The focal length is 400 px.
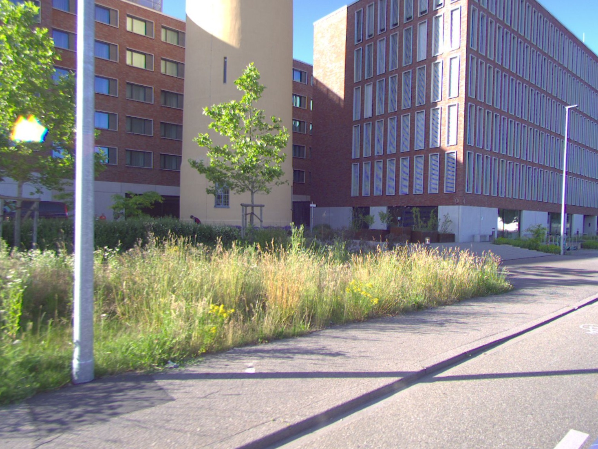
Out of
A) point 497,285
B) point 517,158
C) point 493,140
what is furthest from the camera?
point 517,158

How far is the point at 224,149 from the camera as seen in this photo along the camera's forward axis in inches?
517

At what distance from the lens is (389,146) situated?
113 ft

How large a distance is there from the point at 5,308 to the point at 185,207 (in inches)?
978

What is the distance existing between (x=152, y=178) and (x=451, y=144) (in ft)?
88.6

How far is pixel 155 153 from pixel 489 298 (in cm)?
3628

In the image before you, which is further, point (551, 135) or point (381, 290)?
point (551, 135)

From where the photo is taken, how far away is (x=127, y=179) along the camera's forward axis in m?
37.5

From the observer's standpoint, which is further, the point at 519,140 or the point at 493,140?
the point at 519,140

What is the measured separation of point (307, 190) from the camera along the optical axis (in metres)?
51.8

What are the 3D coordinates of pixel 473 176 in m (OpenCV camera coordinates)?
(12.94, -3.42, 30.13)

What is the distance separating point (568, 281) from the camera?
12.0 m

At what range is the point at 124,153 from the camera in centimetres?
4520

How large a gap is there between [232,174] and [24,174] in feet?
19.6

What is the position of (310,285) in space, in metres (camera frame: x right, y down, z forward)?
(0.19, 1.00, 6.86)

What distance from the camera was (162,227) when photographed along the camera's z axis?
13.4 m

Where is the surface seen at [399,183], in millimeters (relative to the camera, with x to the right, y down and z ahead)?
(8286, -3249, 33679)

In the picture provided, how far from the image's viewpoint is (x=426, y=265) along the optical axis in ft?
27.6

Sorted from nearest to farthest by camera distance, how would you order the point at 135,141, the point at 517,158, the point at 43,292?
1. the point at 43,292
2. the point at 517,158
3. the point at 135,141

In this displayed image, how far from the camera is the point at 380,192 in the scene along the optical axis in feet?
115

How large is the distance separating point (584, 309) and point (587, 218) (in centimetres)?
5218

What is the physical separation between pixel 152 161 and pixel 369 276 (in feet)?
117
